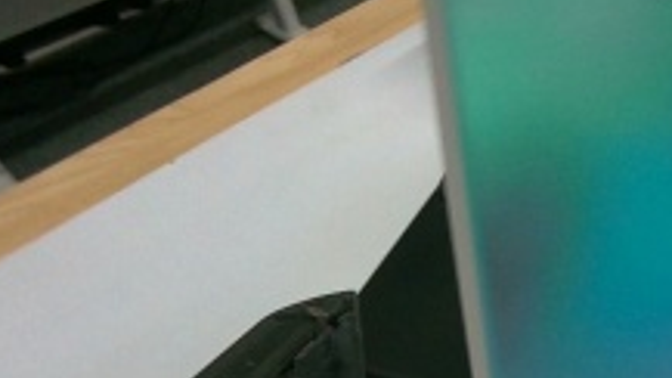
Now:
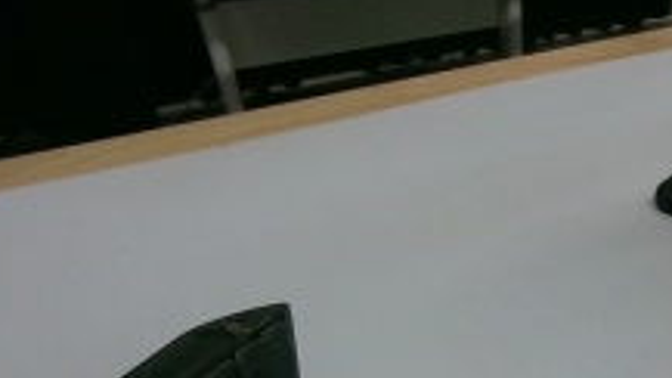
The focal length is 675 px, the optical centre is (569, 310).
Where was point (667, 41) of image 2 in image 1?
[369, 26]
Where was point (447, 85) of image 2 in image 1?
[94, 171]
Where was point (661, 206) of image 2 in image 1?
hidden
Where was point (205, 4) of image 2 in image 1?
out of view
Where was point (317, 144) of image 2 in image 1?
out of view
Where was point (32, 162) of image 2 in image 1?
out of view
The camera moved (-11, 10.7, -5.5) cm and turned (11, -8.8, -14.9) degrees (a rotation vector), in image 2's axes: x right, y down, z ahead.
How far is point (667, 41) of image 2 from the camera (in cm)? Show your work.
In image 1: (369, 26)
Lens distortion: small
Corrected for the turn = (369, 26) rotated by (-11, 8.8, 14.9) degrees = (542, 148)
Disparity in x = 542 - 667 = -125 px
Pixels from centre = 542 - 569 = -27 px
Depth = (focal length × move right - pixels from centre × move ahead) / disparity = (675 × (-11) - (-27) × (-5.5)) / (-125) = (-7425 - 148.5) / (-125) = -7573.5 / (-125) = 60.6 cm
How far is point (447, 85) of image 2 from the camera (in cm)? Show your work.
In image 1: (94, 171)
Lens distortion: small
Corrected for the turn = (94, 171) rotated by (-11, 8.8, 14.9) degrees = (275, 216)
Disparity in x = 275 - 447 = -172 px
Pixels from centre = 275 - 569 = -294 px
Depth = (focal length × move right - pixels from centre × move ahead) / disparity = (675 × (-11) - (-294) × (-5.5)) / (-172) = (-7425 - 1617) / (-172) = -9042 / (-172) = 52.6 cm
